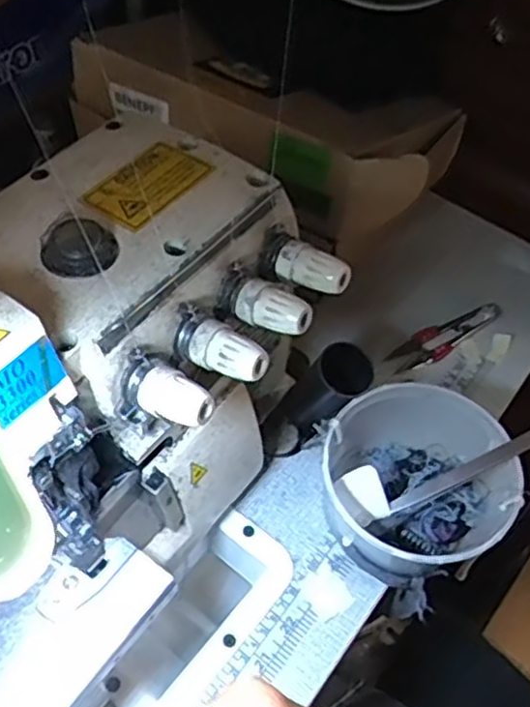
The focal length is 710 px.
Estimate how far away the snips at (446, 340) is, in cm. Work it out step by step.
Opposite edges: (384, 364), (499, 307)
True size: about 10.0 cm
Size in pixels = sqrt((499 - 384)^2 + (364 - 307)^2) = 128 px
Depth = focal length * true size / size in pixels = 710 * 10.0 / 128 = 55.5 cm
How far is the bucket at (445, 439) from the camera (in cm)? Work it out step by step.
Opposite edges: (323, 482), (524, 482)
True size: about 12.5 cm
Size in pixels = 524 - 323 = 201 px
Depth = focal length * true size / size in pixels = 710 * 12.5 / 201 = 44.2 cm
